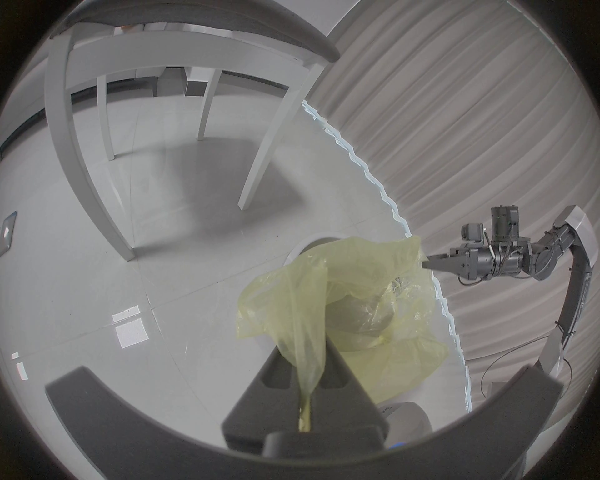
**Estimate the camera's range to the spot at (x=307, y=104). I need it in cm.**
143.3 centimeters

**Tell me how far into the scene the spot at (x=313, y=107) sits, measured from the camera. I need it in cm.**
141.0 centimeters

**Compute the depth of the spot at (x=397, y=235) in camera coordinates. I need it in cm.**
102.2 centimeters

